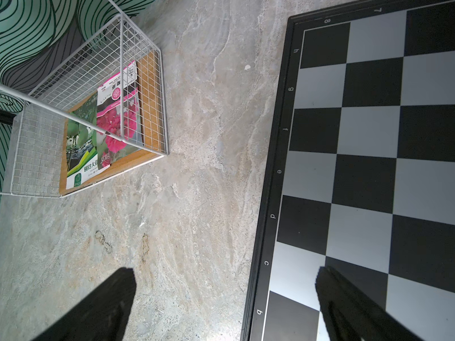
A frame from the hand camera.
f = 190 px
The alignment correction needed for the chessboard at (372, 132) in the gripper frame is 0.124 metres to the right and 0.041 metres up.
To be level with the chessboard at (372, 132), the gripper must still advance 0.093 metres.
